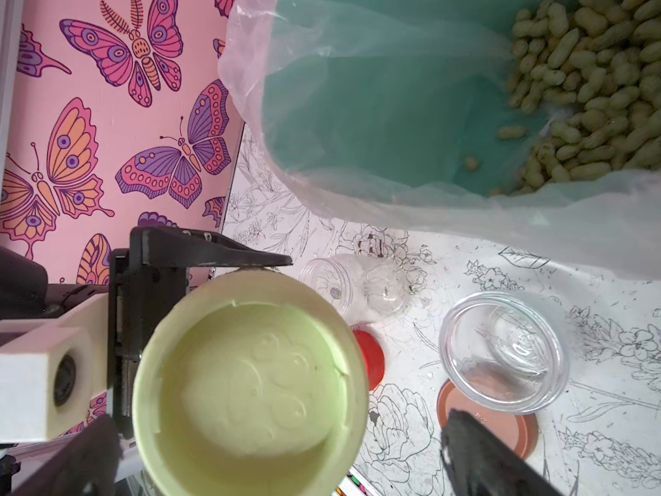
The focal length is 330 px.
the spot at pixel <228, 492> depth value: 11 cm
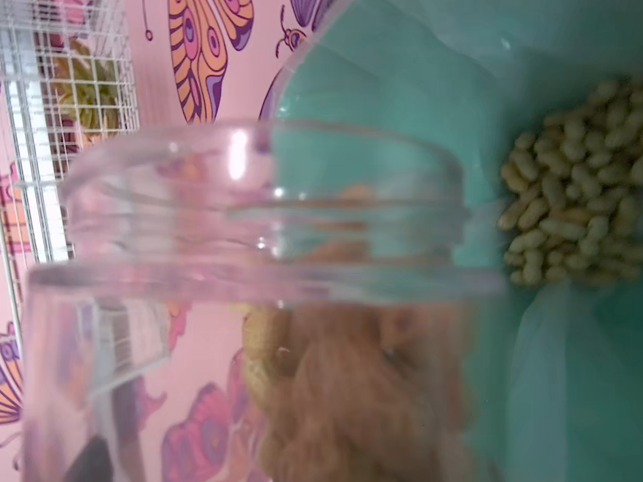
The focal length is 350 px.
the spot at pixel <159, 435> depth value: 6 cm
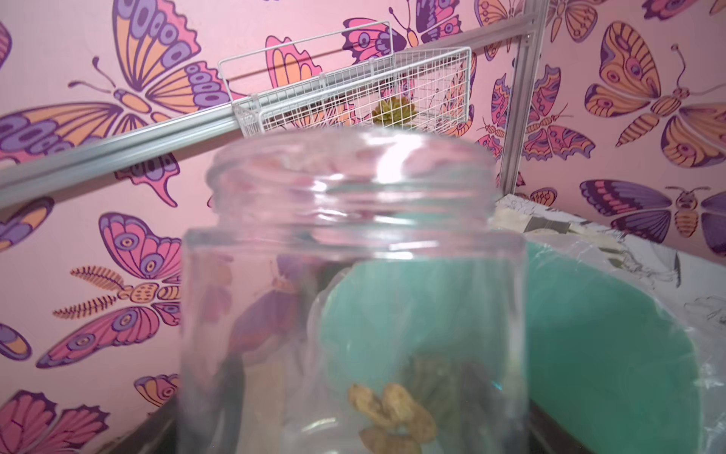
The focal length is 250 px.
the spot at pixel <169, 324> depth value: 43 cm
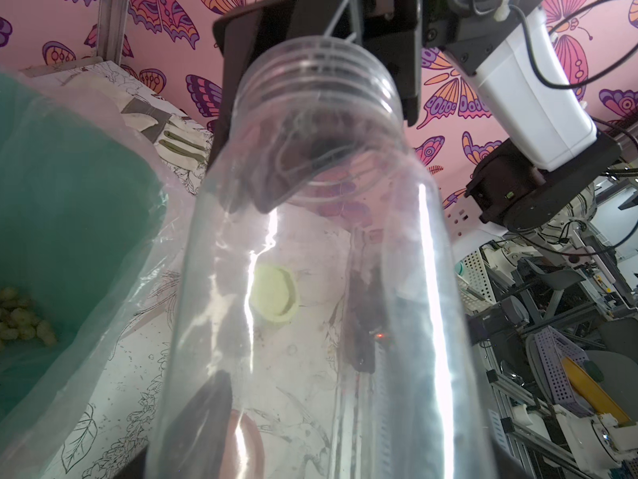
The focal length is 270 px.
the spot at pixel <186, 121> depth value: 62 cm
